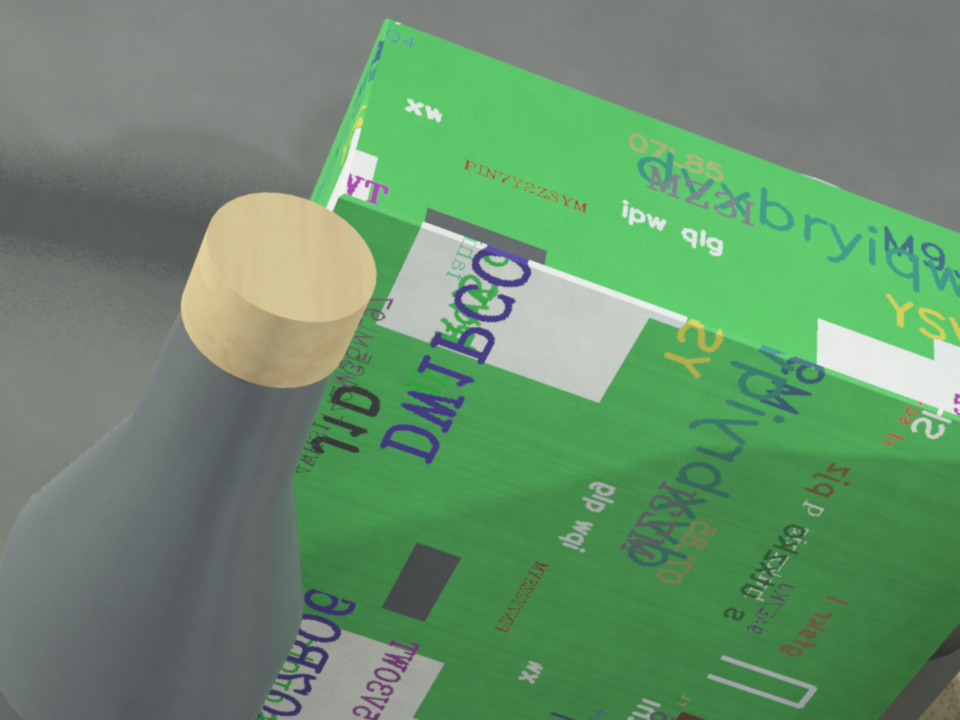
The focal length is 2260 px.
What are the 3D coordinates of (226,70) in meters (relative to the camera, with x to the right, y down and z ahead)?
(-0.087, -0.099, 0.776)

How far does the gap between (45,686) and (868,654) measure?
189 mm

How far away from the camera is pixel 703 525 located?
490mm

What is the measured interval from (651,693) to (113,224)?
0.864 feet

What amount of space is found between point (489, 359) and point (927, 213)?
43.9 cm

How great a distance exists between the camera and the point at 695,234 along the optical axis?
469 millimetres

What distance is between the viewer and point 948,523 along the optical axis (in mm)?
480

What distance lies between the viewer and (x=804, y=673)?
1.705 ft

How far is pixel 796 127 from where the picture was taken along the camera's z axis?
0.872 meters

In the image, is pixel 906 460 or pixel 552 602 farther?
pixel 552 602

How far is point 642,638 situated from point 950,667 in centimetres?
22.0

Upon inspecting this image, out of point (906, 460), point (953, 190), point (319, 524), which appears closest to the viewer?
point (906, 460)

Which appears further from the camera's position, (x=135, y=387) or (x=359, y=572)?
(x=135, y=387)

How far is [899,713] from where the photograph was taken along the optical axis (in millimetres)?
686

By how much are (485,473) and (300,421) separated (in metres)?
0.095

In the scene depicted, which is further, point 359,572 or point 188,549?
point 359,572

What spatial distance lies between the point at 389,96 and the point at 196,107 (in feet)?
1.002

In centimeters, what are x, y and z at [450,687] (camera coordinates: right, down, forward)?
(-0.7, 7.8, 53.9)

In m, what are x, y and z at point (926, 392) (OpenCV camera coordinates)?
(0.091, 0.007, 0.461)

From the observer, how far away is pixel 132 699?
426mm

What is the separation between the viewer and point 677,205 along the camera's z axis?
47.3 centimetres

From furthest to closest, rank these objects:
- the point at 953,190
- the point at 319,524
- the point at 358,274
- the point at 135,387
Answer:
1. the point at 953,190
2. the point at 135,387
3. the point at 319,524
4. the point at 358,274

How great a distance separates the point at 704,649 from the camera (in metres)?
0.518
